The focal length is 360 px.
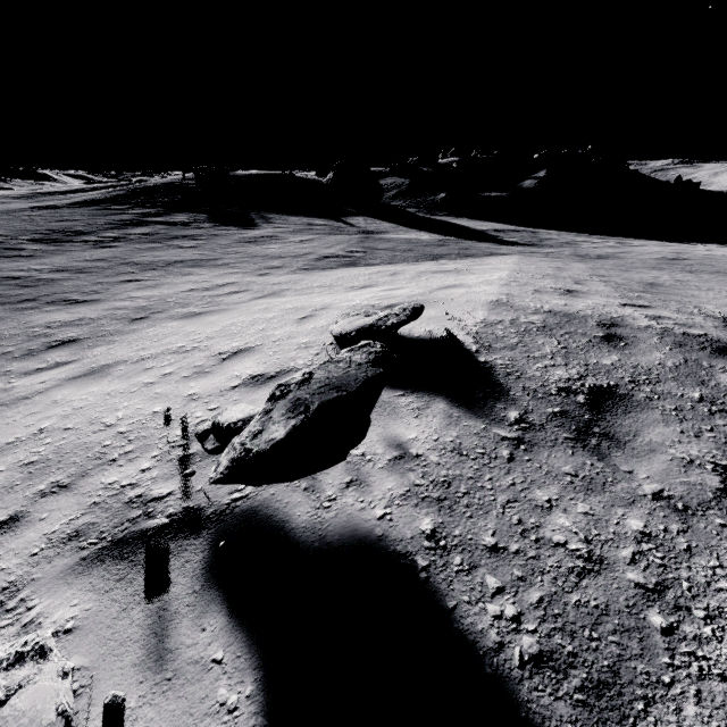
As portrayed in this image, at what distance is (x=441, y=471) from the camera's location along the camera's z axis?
8.04 ft

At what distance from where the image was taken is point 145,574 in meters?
2.07

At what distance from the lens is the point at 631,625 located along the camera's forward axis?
169 centimetres

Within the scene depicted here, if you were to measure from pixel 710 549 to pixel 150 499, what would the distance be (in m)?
3.50

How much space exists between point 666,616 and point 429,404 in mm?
1829

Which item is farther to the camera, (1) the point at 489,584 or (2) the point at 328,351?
(2) the point at 328,351

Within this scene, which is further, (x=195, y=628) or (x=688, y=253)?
(x=688, y=253)

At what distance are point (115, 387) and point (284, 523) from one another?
350 centimetres

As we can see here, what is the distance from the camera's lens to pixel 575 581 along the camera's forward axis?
1.86 metres

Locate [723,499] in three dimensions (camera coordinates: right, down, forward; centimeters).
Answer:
(227, 86, 230)

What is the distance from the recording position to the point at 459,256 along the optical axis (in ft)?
43.5

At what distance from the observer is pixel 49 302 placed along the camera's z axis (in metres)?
9.02

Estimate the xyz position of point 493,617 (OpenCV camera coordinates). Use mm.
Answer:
(612, 1194, 1710)

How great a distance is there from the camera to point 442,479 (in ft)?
7.86

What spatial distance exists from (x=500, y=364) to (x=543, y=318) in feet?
4.67

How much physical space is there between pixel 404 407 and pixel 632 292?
6721mm

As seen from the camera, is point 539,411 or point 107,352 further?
point 107,352

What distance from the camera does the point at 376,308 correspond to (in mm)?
5613

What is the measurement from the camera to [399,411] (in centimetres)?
307

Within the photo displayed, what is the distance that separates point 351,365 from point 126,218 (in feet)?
72.6

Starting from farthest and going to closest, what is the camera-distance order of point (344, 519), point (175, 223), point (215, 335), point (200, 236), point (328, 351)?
point (175, 223)
point (200, 236)
point (215, 335)
point (328, 351)
point (344, 519)

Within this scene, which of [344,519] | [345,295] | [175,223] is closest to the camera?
[344,519]

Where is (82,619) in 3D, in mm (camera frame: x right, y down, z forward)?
(-1467, 1336, 1896)
